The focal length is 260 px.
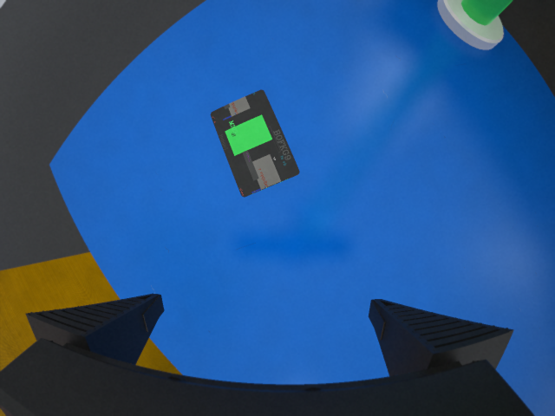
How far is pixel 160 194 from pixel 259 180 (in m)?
0.097

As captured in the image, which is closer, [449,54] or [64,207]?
[449,54]

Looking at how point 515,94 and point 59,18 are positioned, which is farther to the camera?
point 59,18

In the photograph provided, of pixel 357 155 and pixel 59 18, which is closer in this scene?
pixel 357 155

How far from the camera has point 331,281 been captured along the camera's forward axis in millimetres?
215

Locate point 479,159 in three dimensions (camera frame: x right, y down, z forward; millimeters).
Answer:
(201, -48, 200)

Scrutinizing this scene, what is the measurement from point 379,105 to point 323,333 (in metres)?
0.213

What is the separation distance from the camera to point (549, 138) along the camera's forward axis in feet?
0.614

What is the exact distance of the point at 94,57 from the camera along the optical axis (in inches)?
38.24

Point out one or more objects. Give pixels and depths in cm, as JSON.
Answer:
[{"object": "card", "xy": [254, 143], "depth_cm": 22.0}]

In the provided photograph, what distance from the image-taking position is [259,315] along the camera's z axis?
0.221 meters

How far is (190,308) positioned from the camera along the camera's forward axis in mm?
228

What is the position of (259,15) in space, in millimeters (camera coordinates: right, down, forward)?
(-19, -202, 220)

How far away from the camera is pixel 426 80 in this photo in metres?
0.205

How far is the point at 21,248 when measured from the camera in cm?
103.5

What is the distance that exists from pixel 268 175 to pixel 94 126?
21.6 cm

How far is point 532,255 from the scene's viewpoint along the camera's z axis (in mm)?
192

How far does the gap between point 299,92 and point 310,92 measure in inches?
0.40
